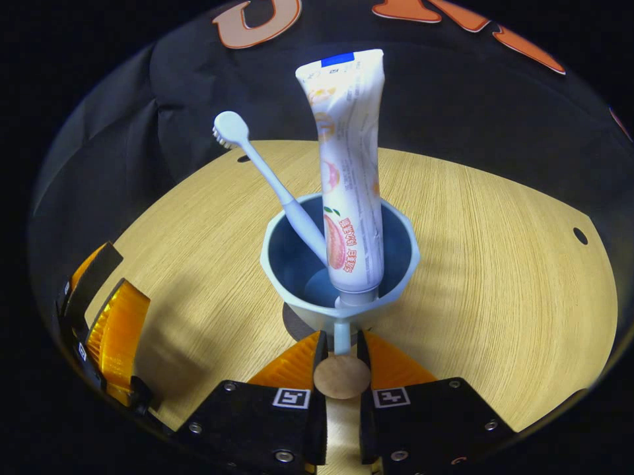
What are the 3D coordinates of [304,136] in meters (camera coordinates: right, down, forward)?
(-0.038, -0.299, 0.494)

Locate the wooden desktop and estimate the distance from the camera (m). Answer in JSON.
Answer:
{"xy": [508, 264], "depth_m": 0.181}

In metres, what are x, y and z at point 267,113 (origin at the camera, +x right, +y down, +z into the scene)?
(-0.133, -0.356, 0.439)

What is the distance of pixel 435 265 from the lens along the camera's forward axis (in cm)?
20.5

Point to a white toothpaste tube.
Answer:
[350, 178]

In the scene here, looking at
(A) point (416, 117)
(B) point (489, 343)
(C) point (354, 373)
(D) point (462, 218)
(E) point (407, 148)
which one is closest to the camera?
(C) point (354, 373)

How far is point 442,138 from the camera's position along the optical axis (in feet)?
1.098

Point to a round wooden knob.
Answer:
[342, 376]

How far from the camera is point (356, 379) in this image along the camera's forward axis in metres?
0.067

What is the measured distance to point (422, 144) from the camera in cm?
37.4

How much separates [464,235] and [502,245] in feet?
0.205

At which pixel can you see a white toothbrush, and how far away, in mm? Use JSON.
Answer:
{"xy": [296, 214], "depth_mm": 123}

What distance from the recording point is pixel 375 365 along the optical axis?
7.8 centimetres

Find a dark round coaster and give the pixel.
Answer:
[297, 324]

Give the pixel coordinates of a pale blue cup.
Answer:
(404, 264)

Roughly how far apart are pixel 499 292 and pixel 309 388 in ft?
0.750

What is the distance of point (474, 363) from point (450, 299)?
8.4cm

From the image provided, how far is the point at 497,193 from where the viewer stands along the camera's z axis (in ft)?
0.915

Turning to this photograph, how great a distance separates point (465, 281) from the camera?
7.21 inches

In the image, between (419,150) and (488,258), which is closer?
(488,258)

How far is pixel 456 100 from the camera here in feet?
0.796

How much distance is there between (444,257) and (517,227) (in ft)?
0.560

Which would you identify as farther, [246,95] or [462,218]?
[246,95]
